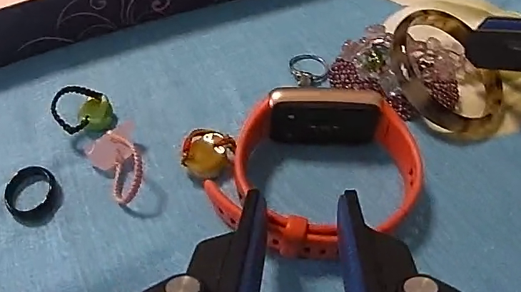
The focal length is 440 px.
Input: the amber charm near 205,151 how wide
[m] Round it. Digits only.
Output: 0.02
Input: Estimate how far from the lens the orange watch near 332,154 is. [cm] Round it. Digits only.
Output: 17
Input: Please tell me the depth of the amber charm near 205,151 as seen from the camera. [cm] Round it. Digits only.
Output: 15
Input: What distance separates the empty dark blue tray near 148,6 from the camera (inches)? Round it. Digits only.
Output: 8
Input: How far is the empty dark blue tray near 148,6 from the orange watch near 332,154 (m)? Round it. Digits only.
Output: 0.12
